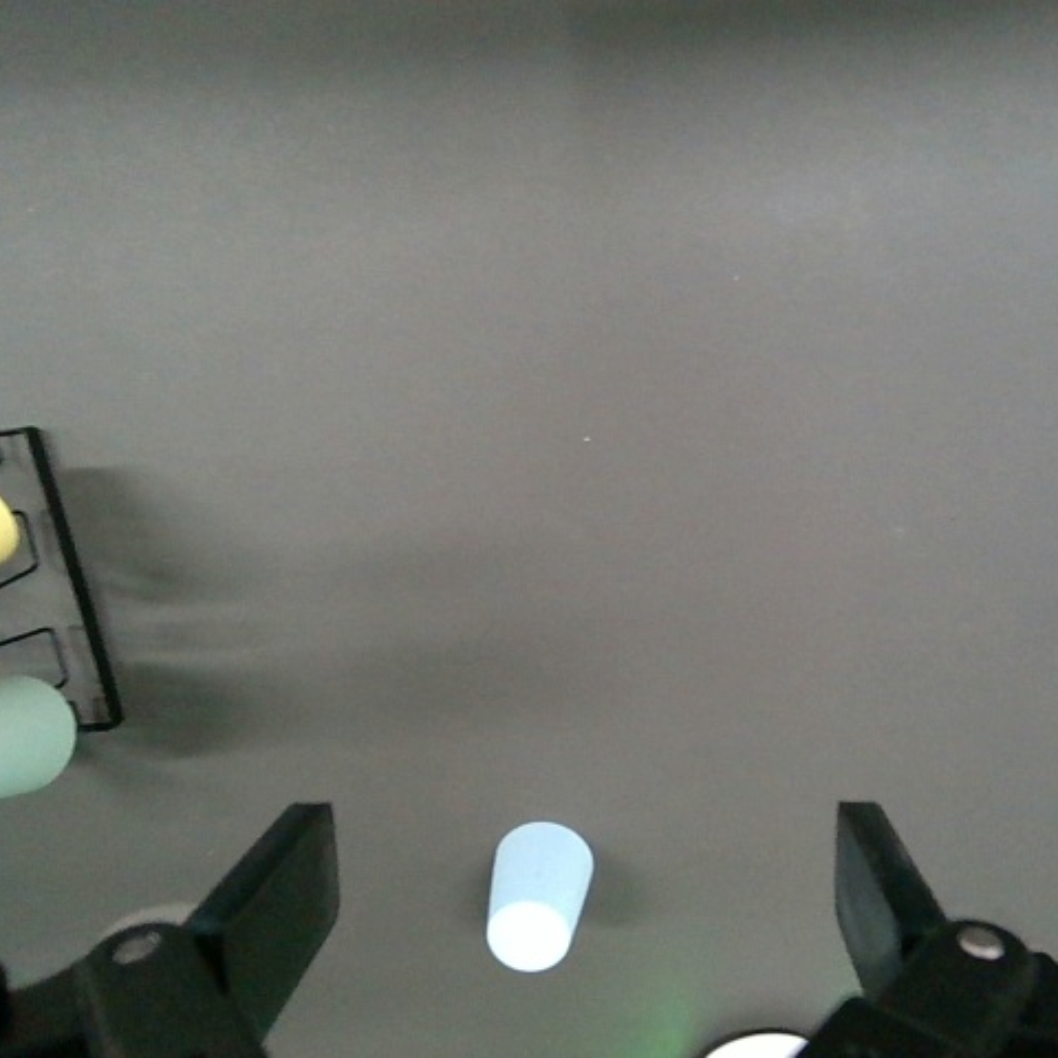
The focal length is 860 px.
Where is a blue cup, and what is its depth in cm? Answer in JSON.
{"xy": [541, 893], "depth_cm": 58.5}
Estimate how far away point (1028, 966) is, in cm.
10.0
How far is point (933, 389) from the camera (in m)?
0.560
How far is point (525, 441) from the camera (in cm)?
57.6
